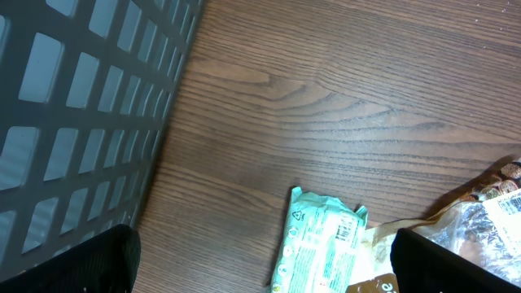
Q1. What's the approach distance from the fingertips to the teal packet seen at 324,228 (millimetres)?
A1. Around 126mm forward.

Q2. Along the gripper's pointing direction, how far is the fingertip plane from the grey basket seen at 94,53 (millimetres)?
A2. Roughly 67mm ahead of the tips.

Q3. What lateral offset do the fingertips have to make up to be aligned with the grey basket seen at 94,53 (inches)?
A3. My estimate is 3.2in to the left.

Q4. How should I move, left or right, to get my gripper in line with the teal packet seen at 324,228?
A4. Right!

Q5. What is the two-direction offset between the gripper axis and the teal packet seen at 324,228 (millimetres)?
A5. Move 62mm to the right and 112mm down.

